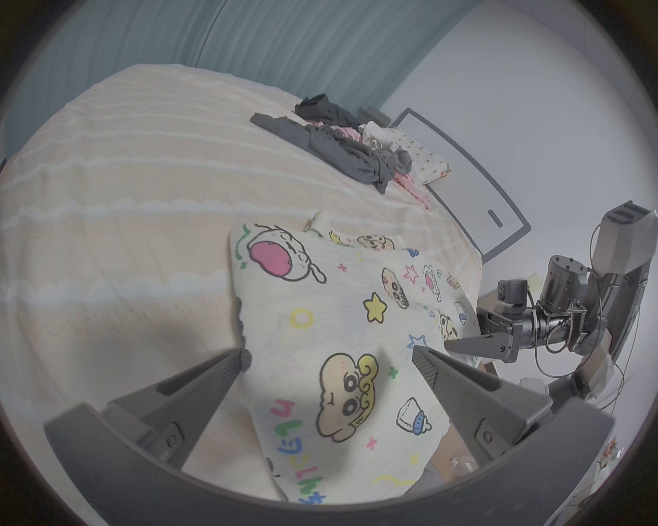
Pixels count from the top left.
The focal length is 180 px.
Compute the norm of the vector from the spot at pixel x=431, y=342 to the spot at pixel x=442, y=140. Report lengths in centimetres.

168.4

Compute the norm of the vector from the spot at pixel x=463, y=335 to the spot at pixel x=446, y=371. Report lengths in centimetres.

17.6

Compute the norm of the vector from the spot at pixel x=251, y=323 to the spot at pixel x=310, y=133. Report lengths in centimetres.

39.8

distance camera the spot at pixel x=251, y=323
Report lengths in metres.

0.085

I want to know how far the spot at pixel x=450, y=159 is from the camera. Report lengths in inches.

43.8

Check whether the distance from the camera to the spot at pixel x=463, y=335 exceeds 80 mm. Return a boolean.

True

